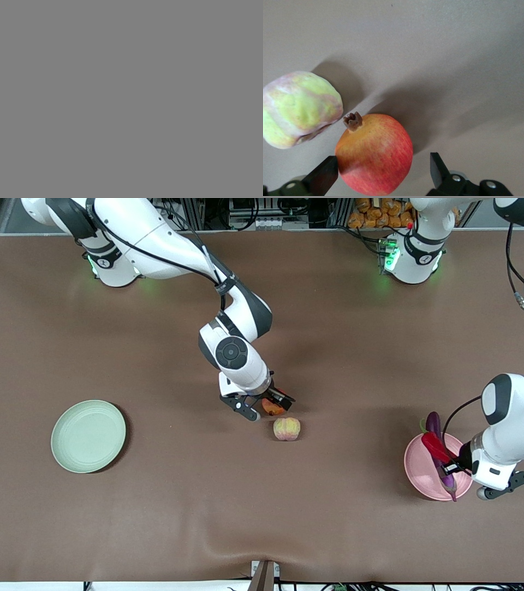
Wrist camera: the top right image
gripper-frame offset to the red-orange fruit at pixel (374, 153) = 6 mm to the left / 18 mm up / 31 mm back
